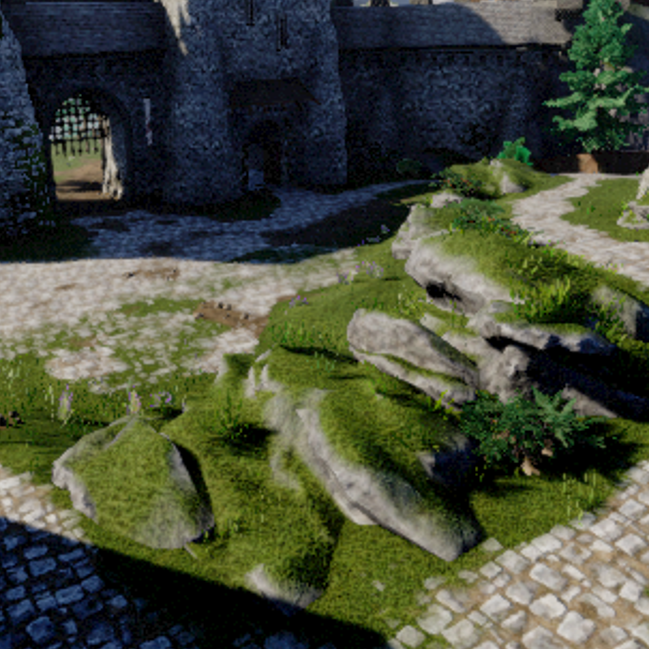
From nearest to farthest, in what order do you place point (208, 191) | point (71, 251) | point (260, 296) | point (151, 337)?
1. point (151, 337)
2. point (260, 296)
3. point (71, 251)
4. point (208, 191)

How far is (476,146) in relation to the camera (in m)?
46.6

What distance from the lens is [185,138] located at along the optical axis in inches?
1447

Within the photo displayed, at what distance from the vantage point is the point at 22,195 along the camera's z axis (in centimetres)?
3127

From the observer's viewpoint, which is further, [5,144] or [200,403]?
[5,144]

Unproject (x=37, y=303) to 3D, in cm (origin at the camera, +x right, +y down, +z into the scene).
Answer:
(-1002, -73, 2256)

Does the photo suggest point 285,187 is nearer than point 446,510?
No

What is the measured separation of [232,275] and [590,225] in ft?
40.1

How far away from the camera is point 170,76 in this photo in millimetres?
37573

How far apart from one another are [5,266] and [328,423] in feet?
68.5

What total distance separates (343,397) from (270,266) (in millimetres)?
15412

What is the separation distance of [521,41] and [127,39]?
23.8 metres

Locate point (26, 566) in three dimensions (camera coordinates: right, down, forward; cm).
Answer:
(-401, 324, 896)

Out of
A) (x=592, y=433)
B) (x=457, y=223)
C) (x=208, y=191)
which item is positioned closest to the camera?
(x=592, y=433)

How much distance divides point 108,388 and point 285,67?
2834cm

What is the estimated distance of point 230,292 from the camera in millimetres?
24064

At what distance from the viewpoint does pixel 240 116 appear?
3886 centimetres

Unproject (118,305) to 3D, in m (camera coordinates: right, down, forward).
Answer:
(-7.07, -0.66, 22.62)

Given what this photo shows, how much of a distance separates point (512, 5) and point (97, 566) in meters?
42.5

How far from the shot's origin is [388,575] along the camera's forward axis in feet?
30.7

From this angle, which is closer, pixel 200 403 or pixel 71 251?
pixel 200 403

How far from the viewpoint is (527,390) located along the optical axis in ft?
40.9

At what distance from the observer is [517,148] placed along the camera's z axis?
1438 inches
